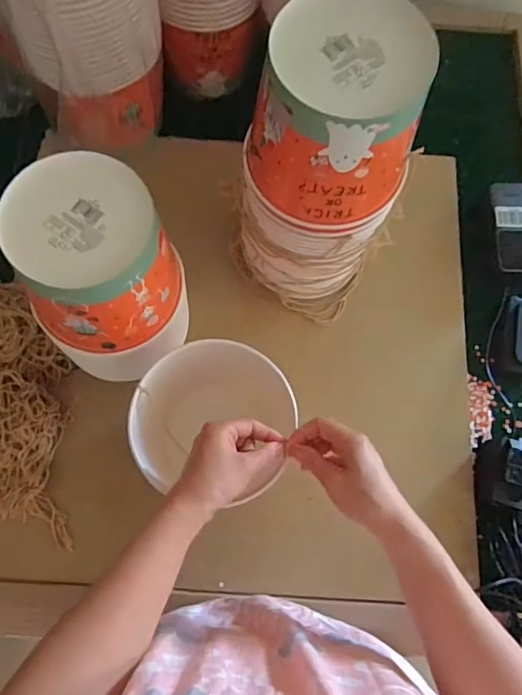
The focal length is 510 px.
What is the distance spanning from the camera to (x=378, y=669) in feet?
1.236

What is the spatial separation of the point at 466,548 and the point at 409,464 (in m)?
0.113

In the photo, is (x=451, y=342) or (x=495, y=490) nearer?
(x=495, y=490)

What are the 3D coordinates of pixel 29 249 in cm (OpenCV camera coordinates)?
(-19.2, -8.1, 42.3)

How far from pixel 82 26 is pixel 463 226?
0.525m

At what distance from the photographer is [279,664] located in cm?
38.6

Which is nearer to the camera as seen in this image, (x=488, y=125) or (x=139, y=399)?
(x=139, y=399)

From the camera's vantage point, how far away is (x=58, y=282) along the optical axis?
16.49 inches

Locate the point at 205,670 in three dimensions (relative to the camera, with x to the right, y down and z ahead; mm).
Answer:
(-39, 224, 352)

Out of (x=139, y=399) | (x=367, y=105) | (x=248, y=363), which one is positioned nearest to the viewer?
(x=367, y=105)

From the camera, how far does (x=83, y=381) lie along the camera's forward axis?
0.625 m

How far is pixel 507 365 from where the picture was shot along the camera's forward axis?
0.664 meters

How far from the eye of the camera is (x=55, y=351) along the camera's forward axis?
60.8 cm

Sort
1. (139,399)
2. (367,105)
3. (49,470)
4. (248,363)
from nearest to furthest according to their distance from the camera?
(367,105)
(139,399)
(49,470)
(248,363)

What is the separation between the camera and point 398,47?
0.410 meters

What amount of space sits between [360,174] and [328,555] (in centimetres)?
62.0

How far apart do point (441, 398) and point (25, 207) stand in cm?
52.4

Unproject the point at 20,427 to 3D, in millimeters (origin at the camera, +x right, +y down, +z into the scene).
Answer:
(-271, 91, 571)

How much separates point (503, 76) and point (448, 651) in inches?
30.33

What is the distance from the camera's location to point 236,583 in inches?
34.23

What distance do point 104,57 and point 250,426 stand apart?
41.1 centimetres

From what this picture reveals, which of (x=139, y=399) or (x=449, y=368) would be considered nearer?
(x=139, y=399)

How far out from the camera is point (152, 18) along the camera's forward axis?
22.79 inches
